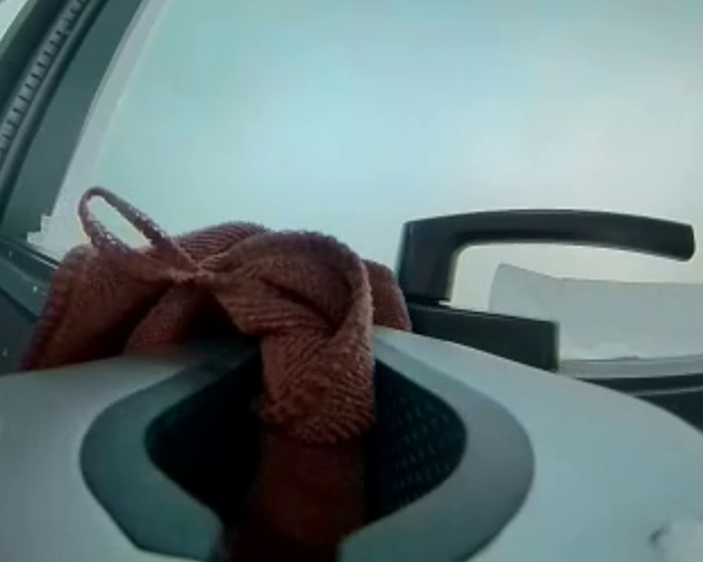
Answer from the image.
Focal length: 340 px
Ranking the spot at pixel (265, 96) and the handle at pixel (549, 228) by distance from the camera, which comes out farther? the spot at pixel (265, 96)
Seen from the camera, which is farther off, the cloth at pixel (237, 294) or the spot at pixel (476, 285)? the spot at pixel (476, 285)
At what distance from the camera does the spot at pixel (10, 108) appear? 0.221 meters
